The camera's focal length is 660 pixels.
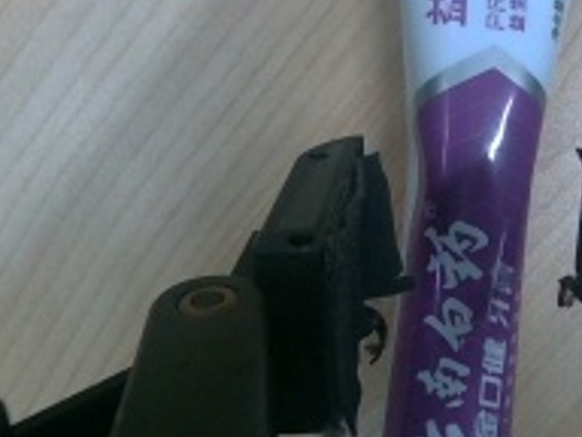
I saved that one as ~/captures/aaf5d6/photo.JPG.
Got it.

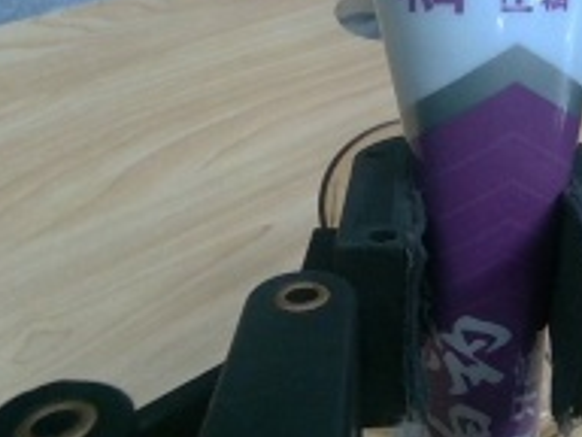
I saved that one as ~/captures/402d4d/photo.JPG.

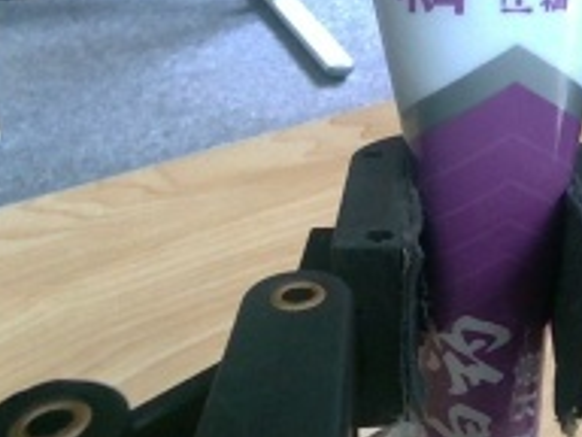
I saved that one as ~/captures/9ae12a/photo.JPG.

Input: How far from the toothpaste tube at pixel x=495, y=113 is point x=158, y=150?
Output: Roughly 128.3 cm in a straight line.
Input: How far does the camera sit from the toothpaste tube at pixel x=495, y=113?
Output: Maybe 7.9 cm.
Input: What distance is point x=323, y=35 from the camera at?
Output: I'd say 157.5 cm.
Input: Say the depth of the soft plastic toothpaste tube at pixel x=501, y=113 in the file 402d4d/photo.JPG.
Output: That's 7.9 cm.
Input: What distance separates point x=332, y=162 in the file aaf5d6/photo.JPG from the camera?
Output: I'd say 9.9 cm.
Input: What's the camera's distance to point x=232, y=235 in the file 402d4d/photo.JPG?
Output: 31.1 cm or so.
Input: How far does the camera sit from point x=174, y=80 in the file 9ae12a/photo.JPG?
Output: Depth: 148.8 cm.
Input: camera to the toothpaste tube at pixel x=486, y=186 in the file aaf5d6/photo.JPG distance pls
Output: Maybe 12.2 cm.
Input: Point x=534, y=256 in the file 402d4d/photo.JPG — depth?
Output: Estimated at 8.6 cm.
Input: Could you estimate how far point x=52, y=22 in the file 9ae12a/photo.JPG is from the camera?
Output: Roughly 162.5 cm.
